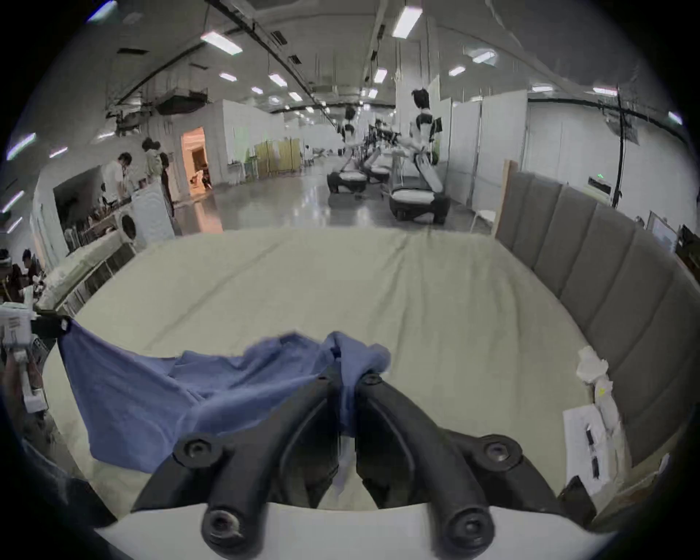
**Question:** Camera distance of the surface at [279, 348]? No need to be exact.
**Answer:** I'd estimate 0.4 meters.

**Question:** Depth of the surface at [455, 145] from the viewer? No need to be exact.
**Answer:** I'd estimate 2.8 meters.

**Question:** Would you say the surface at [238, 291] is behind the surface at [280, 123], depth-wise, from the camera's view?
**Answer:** No

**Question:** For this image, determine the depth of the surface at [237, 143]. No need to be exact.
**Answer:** The depth is 5.4 meters.

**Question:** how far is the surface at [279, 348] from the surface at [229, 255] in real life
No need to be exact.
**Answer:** Close to 0.5 meters.

